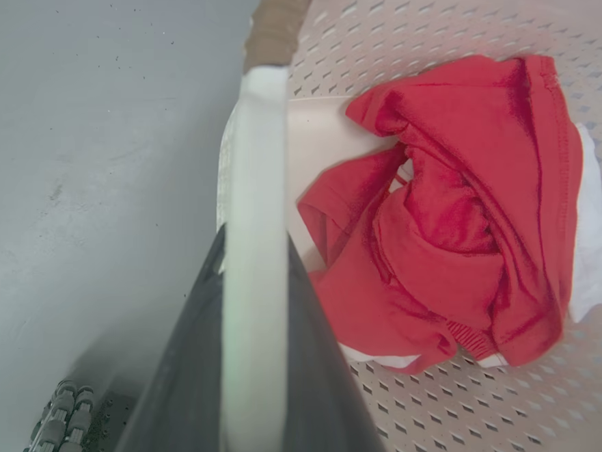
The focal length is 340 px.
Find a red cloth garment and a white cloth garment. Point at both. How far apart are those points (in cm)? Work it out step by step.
Red cloth garment: at (446, 251), depth: about 21.2 cm
White cloth garment: at (601, 248), depth: about 23.9 cm
Difference across the image: about 13.7 cm
Depth difference = 23.9 - 21.2 = 2.7 cm
Straight-line distance = sqrt(difference across the image^2 + depth difference^2) = sqrt(13.7^2 + 2.7^2) = 14.0 cm
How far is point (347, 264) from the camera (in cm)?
23.1
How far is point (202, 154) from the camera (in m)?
0.272
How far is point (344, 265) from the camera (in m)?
0.231
